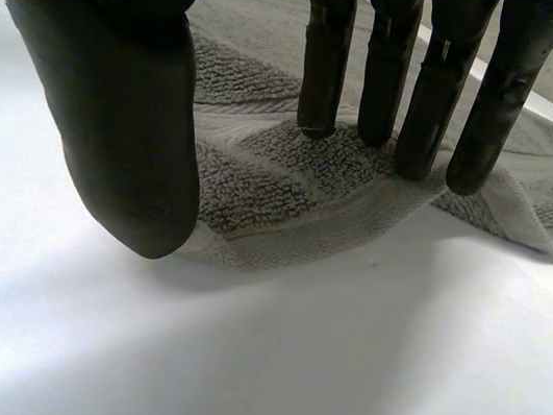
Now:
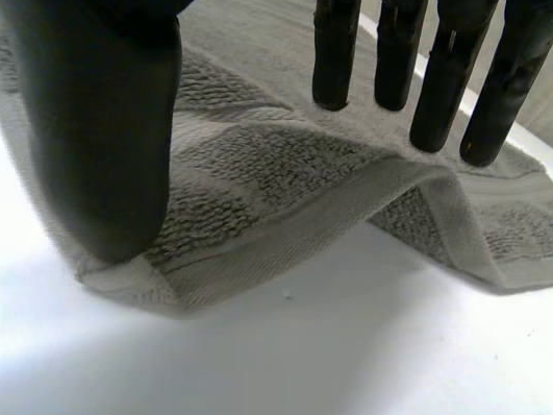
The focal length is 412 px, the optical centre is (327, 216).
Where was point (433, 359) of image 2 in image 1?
[503, 318]
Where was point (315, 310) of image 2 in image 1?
[392, 276]
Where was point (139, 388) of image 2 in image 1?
[259, 340]
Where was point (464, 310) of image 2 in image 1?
[525, 276]
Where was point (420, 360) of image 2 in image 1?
[491, 319]
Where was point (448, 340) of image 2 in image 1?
[514, 302]
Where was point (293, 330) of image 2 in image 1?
[376, 293]
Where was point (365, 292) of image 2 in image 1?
[433, 260]
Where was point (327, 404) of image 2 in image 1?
[415, 354]
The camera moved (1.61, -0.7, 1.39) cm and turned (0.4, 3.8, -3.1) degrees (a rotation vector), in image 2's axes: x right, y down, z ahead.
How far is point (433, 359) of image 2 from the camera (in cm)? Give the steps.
Same point in image 1: (503, 318)
Lens distortion: small
Corrected for the turn = (503, 318) rotated by (-0.4, -3.8, 3.1) degrees = (466, 327)
Shift in x = 466 - 433 = 33 px
Pixels from centre = 466 - 327 = 139 px
Depth = (focal length * move right - pixels from centre * move ahead) / shift = (412 * 1.61 - 139 * 1.39) / 33 = (663.32 - 193.21) / 33 = 470.11 / 33 = 14.2 cm
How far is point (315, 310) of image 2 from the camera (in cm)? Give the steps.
Same point in image 1: (392, 276)
Lens distortion: small
Corrected for the turn = (392, 276) rotated by (-0.4, -3.8, 3.1) degrees = (361, 281)
Shift in x = 361 - 315 = 46 px
Pixels from centre = 361 - 327 = 34 px
Depth = (focal length * move right - pixels from centre * move ahead) / shift = (412 * 1.61 - 34 * 1.39) / 46 = (663.32 - 47.26) / 46 = 616.06 / 46 = 13.4 cm
